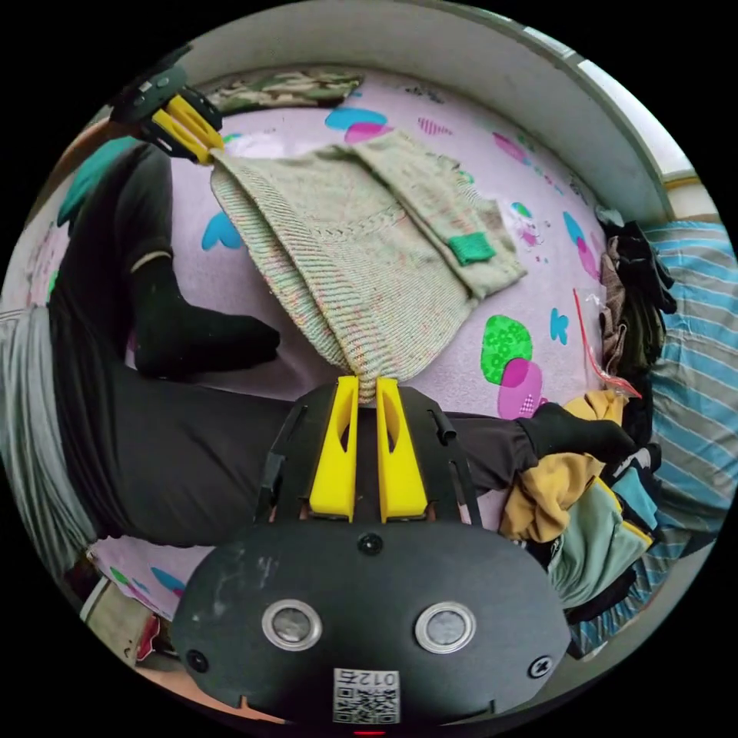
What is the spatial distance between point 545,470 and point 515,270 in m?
0.475

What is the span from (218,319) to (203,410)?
139 millimetres

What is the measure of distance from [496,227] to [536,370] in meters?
0.381

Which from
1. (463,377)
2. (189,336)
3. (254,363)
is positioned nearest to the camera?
(189,336)

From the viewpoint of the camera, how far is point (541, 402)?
1.573 ft

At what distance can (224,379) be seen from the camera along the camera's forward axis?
34.0 centimetres

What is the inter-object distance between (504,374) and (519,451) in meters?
0.181

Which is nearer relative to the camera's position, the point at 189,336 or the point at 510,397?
the point at 189,336

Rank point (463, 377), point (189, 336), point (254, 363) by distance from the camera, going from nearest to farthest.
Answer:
point (189, 336), point (254, 363), point (463, 377)

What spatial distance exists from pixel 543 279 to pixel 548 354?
0.705 ft

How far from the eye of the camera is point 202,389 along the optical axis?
291mm

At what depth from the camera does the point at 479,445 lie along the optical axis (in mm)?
343

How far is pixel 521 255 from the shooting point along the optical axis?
44.1 centimetres

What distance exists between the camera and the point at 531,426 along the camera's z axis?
39.2cm

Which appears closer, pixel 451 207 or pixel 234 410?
pixel 234 410

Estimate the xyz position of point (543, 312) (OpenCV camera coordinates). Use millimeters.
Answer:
(471, -173, 461)

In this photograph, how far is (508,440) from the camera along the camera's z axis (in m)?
0.348

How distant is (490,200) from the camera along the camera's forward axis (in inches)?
16.22

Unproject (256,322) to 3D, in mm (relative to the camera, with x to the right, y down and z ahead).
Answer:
(-177, -82, 298)

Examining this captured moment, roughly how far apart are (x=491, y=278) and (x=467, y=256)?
0.074 meters

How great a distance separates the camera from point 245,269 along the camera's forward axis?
34.5 centimetres

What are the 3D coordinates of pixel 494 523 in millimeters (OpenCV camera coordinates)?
(357, 428, 475)
